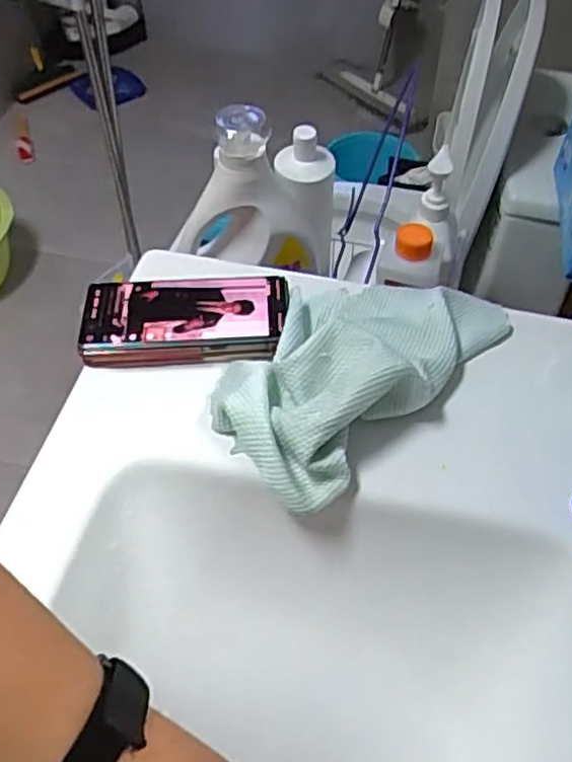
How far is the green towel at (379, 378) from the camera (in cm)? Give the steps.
Edge pixels: (285, 506), (495, 304)
Actual span ≈ 22.2 cm
Apparent span = √((495 − 285)² + (506 − 304)²) = 291 px
Focal length ≈ 700 px
Depth = focal length × actual span ÷ apparent span = 700 × 22.2 ÷ 291 = 53.4 cm
